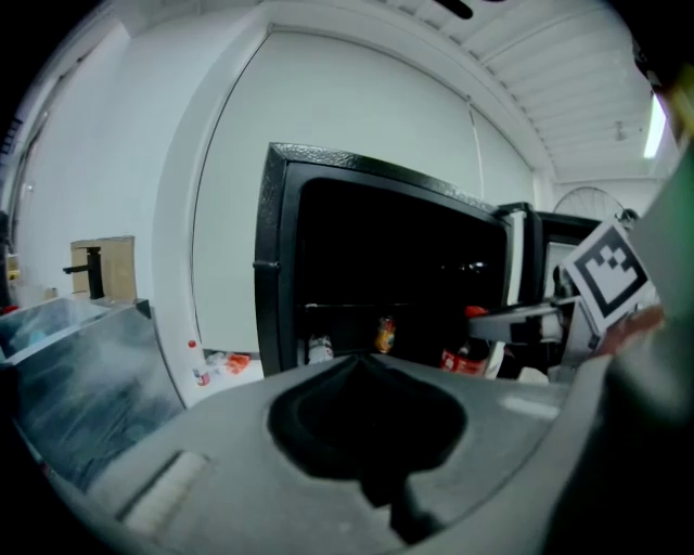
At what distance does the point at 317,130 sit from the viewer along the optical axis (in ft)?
2.063

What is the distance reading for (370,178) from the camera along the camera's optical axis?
15.0cm

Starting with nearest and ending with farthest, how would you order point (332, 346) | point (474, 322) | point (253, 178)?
point (474, 322)
point (332, 346)
point (253, 178)

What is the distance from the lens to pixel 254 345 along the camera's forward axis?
27.55 inches

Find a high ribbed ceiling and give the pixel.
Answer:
(563, 98)

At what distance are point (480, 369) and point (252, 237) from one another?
81.4cm

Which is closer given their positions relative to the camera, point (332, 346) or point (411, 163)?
point (332, 346)

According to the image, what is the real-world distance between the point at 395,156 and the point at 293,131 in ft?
1.770

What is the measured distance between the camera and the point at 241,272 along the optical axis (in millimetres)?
638

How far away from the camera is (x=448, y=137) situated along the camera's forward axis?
2.864 feet

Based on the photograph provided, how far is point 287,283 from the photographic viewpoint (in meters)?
0.144

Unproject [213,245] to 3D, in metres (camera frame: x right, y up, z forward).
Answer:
(-0.619, 0.130, 0.581)

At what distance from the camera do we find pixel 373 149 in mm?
726

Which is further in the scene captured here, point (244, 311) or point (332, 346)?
point (244, 311)

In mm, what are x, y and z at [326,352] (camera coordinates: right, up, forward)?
(-67, -191, 375)

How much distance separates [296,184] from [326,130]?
0.810m

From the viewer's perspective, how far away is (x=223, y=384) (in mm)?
543

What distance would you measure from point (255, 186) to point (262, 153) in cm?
16.7
